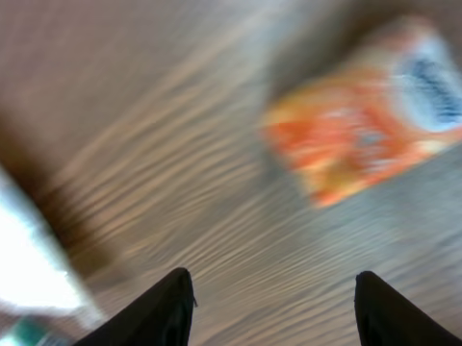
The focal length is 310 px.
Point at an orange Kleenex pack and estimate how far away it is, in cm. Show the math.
Pixel: (373, 118)
Opposite edges: (341, 66), (403, 170)
Size in the image = sqrt((403 - 341)^2 + (170 - 66)^2) = 121 px
Actual size: about 5.3 cm
Distance from the camera = focal length * actual size / size in the image = 310 * 5.3 / 121 = 13.6 cm
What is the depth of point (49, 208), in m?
0.223
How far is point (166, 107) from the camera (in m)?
0.168
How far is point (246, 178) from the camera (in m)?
0.182
